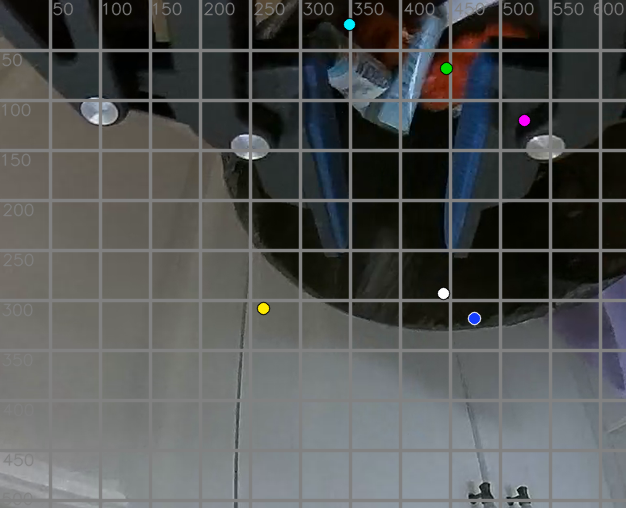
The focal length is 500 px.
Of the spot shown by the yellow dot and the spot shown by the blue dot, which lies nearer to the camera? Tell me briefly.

The spot shown by the blue dot is the nearer one.

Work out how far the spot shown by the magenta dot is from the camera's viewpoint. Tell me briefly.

77 millimetres from the camera.

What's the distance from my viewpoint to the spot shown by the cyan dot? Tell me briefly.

311 millimetres or so.

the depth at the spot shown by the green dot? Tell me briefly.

The spot shown by the green dot sits about 308 millimetres away.

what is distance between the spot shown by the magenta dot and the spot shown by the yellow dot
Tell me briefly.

447 millimetres or so.

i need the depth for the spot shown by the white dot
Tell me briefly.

Around 335 millimetres.

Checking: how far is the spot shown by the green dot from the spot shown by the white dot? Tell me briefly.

Close to 156 millimetres.

